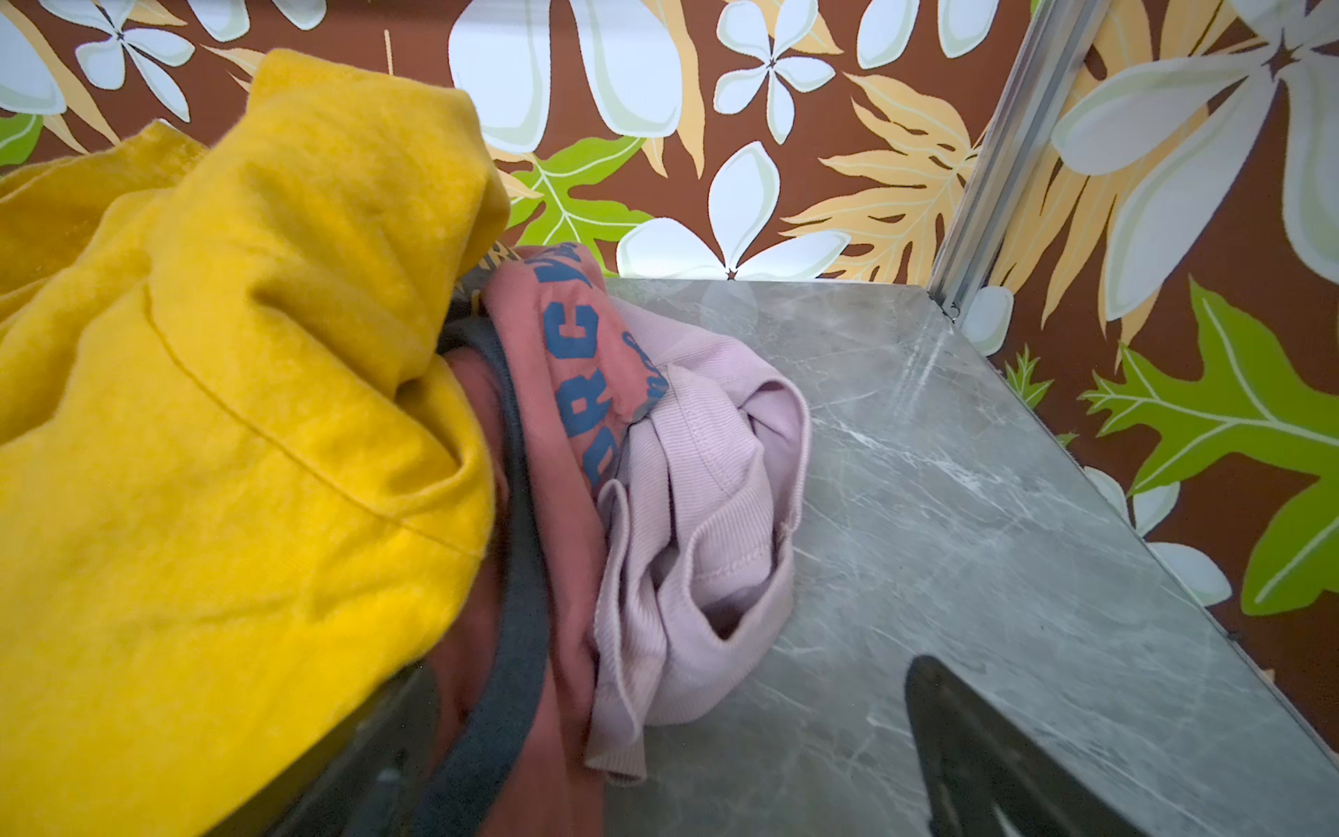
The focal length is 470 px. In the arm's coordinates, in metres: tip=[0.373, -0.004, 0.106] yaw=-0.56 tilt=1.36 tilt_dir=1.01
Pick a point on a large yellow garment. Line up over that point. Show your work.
Large yellow garment: pixel (248, 483)
Spot straight below the gripper: (655, 822)
Gap right in the picture ≈ -0.070 m
Gap up in the picture ≈ 0.013 m
Picture right, in the arm's axes = (cos(yaw), sin(yaw)) = (cos(-0.56), sin(-0.56)) = (0.847, -0.531)
Picture up, in the arm's axes = (-sin(yaw), cos(yaw)) = (0.531, 0.847)
Move = gap right · picture right + gap up · picture up = -0.070 · (0.847, -0.531) + 0.013 · (0.531, 0.847) = (-0.052, 0.048) m
Goal = tip + move = (0.373, -0.004) + (-0.052, 0.048) = (0.321, 0.044) m
Distance to move = √((-0.052)² + 0.048²) = 0.071 m
Already lined up (within 0.02 m)? 0.071 ≥ 0.02, so no
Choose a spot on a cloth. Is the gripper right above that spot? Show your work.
Cloth: pixel (704, 492)
Spot straight below the gripper: (655, 822)
Gap right in the picture ≈ 0.017 m
Gap up in the picture ≈ 0.082 m
Picture right, in the arm's axes = (cos(yaw), sin(yaw)) = (cos(-0.56), sin(-0.56)) = (0.847, -0.531)
Picture up, in the arm's axes = (-sin(yaw), cos(yaw)) = (0.531, 0.847)
Move = gap right · picture right + gap up · picture up = 0.017 · (0.847, -0.531) + 0.082 · (0.531, 0.847) = (0.058, 0.060) m
Goal = tip + move = (0.373, -0.004) + (0.058, 0.060) = (0.431, 0.056) m
Distance to move = √(0.058² + 0.060²) = 0.083 m
Lined up (within 0.02 m)? 0.083 ≥ 0.02, so no
